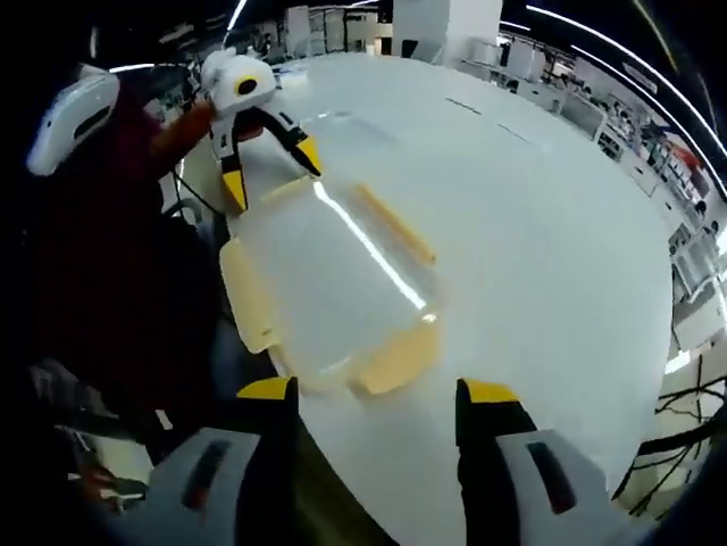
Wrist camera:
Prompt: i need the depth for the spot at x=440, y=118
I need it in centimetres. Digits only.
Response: 40.1

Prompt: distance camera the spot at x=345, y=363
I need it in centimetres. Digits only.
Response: 16.5

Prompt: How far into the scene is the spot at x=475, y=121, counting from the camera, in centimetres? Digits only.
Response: 41.6

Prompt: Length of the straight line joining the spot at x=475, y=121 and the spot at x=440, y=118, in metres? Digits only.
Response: 0.092

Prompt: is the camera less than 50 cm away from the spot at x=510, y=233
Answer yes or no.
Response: Yes.

